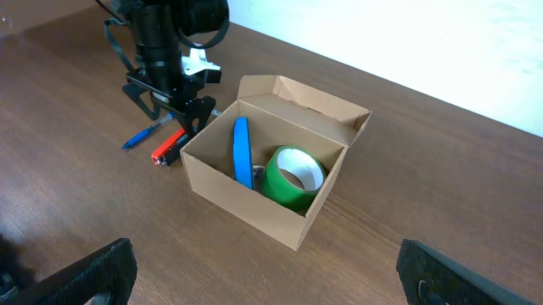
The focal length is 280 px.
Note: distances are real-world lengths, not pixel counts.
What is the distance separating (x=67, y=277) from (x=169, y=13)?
0.347 meters

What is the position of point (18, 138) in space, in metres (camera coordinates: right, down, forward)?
(-0.466, -0.024, 0.506)

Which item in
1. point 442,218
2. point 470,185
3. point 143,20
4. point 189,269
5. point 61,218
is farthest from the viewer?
point 470,185

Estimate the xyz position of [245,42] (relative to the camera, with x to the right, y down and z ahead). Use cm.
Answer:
(-6.6, -30.7, 77.4)

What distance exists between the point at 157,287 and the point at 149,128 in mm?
294

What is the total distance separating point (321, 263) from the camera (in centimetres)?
38.0

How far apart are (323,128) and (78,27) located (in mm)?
799

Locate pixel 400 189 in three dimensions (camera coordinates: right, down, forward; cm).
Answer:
(22.5, 6.5, 46.8)

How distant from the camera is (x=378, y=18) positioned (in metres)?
0.614

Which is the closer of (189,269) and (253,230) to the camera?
(189,269)

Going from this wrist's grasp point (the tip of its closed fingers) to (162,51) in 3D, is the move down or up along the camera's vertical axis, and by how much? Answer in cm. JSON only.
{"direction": "up", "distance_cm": 16.6}

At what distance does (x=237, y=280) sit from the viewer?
0.361m

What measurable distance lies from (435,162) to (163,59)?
496 millimetres

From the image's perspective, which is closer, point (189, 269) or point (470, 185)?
point (189, 269)

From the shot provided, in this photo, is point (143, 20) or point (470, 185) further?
point (470, 185)

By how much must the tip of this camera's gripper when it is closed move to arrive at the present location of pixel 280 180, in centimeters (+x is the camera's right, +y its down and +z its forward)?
(1.6, 0.5, 28.5)

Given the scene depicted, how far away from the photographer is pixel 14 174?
453 mm

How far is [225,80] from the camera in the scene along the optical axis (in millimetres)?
653

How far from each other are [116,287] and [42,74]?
0.765 meters

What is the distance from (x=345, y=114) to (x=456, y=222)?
0.250 metres

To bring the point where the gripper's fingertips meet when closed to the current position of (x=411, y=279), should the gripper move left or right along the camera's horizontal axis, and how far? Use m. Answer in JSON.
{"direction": "right", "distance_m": 0.046}

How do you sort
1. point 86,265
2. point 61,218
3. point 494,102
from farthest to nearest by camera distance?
point 494,102 → point 61,218 → point 86,265

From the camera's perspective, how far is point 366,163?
0.503 metres

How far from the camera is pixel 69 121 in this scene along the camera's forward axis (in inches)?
21.26

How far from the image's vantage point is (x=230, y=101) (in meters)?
0.603

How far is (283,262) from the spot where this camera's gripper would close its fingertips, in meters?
0.309

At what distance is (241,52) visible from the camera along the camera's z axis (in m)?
0.741
